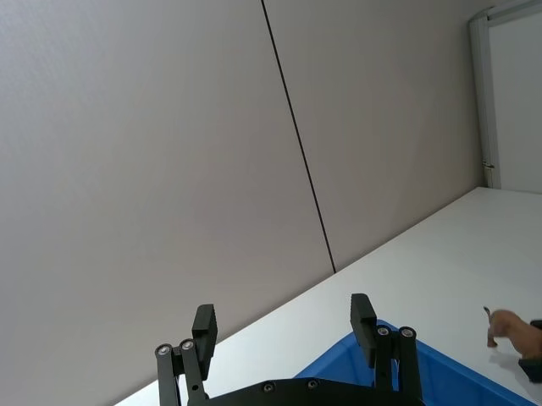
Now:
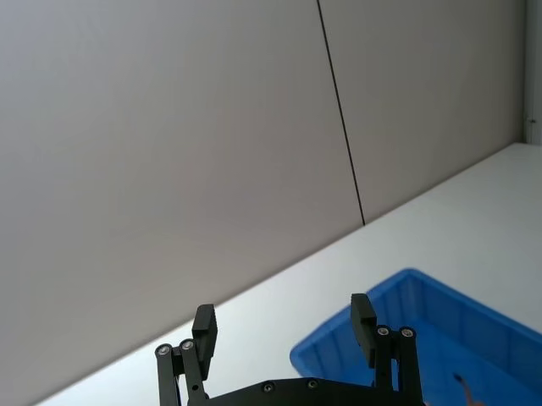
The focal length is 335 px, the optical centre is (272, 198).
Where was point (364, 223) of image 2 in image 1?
[335, 271]
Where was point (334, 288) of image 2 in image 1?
[302, 342]
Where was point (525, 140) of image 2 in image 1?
[487, 184]
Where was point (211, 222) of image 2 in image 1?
[172, 274]
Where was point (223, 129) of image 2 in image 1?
[185, 179]
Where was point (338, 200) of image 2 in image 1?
[306, 248]
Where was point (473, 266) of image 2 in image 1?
[443, 314]
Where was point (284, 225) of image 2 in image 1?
[251, 276]
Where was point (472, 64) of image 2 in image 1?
[428, 114]
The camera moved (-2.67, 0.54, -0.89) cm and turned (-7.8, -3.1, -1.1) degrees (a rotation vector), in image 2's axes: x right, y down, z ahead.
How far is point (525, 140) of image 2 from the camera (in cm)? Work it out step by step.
Same point in image 1: (487, 184)
Lens distortion: small
Corrected for the turn = (487, 184) rotated by (7.8, 3.1, 1.1) degrees = (518, 141)
Shift in x = 518 - 525 = -7 px, too small to triangulate
Depth by eye ~ 73.3 cm
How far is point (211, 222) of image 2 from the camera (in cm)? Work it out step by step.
Same point in image 1: (172, 274)
Lens distortion: small
Corrected for the turn = (172, 274) rotated by (7.8, 3.1, 1.1) degrees = (192, 225)
Shift in x = 192 - 211 = -19 px
Pixels from centre = 192 - 272 = -80 px
Depth = (focal length * move right - pixels from centre * move ahead) / shift = (335 * (-2.67) - (-80) * (-0.89)) / (-19) = (-894.45 - 71.2) / (-19) = -965.65 / (-19) = 50.8 cm
